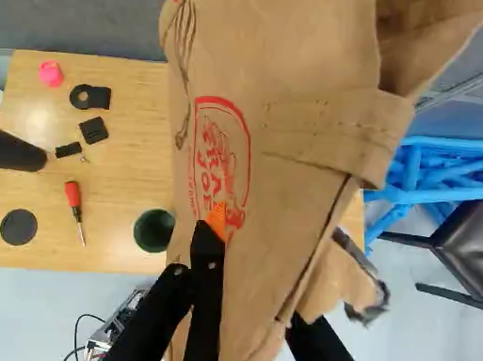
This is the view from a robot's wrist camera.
In a horizontally flipped, selfie-style version of this photo, is the black disc on the left or right?
Answer:
right
If a curtain were drawn across the photo starting from the left edge, would the black disc be hidden before the centre is?
Answer:
yes
